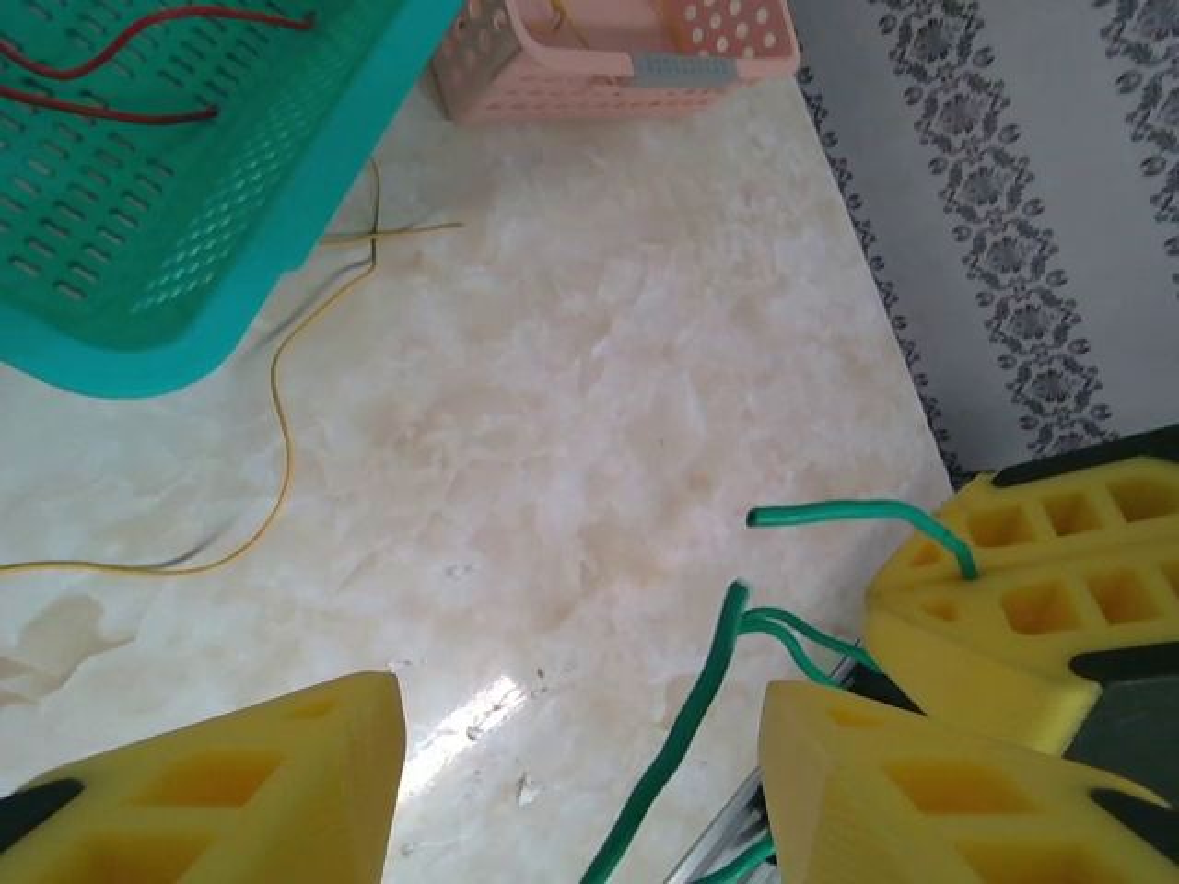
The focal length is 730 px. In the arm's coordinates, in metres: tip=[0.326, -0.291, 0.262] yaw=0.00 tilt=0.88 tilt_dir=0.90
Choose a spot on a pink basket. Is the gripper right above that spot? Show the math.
Pink basket: pixel (518, 59)
Spot straight below the gripper: (210, 628)
Offset right in the picture ≈ 0.085 m
Offset up in the picture ≈ 0.244 m
Picture right, in the arm's axes = (cos(yaw), sin(yaw)) = (cos(0.00), sin(0.00)) = (1.000, 0.000)
Picture up, in the arm's axes = (-sin(yaw), cos(yaw)) = (0.000, 1.000)
Move = offset right × picture right + offset up × picture up = 0.085 × (1.000, 0.000) + 0.244 × (0.000, 1.000) = (0.085, 0.244) m
New position = tip + move = (0.326, -0.291) + (0.085, 0.244) = (0.411, -0.047) m
Length of the move = √(0.085² + 0.244²) = 0.258 m
Lined up (within 0.02 m)? 0.258 ≥ 0.02, so no
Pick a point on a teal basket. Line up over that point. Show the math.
Teal basket: pixel (150, 238)
Spot straight below the gripper: (210, 628)
Offset right in the picture ≈ -0.038 m
Offset up in the picture ≈ 0.151 m
Picture right, in the arm's axes = (cos(yaw), sin(yaw)) = (cos(0.00), sin(0.00)) = (1.000, 0.000)
Picture up, in the arm's axes = (-sin(yaw), cos(yaw)) = (0.000, 1.000)
Move = offset right × picture right + offset up × picture up = -0.038 × (1.000, 0.000) + 0.151 × (0.000, 1.000) = (-0.038, 0.151) m
New position = tip + move = (0.326, -0.291) + (-0.038, 0.151) = (0.288, -0.140) m
Length of the move = √((-0.038)² + 0.151²) = 0.156 m
Already lined up (within 0.02 m)? 0.156 ≥ 0.02, so no
